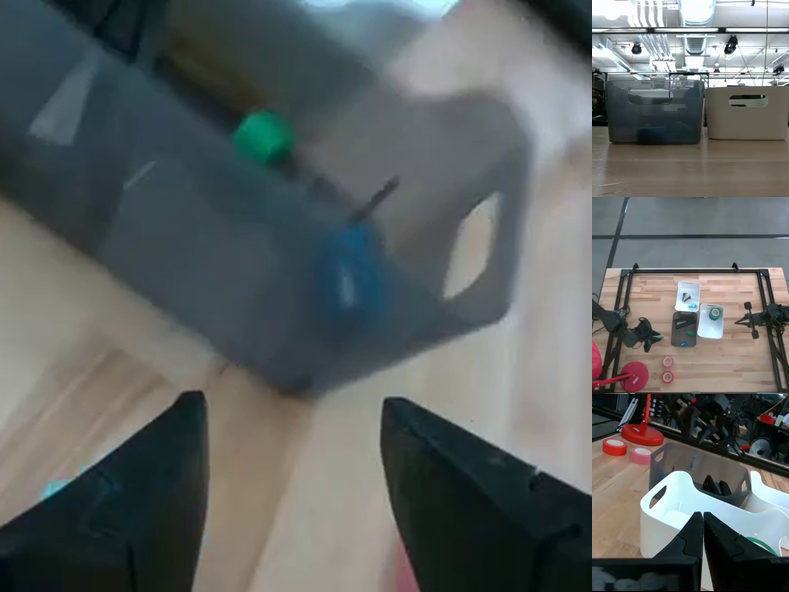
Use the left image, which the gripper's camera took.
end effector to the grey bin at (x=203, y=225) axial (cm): 7.3
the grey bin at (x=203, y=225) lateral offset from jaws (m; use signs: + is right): -0.022
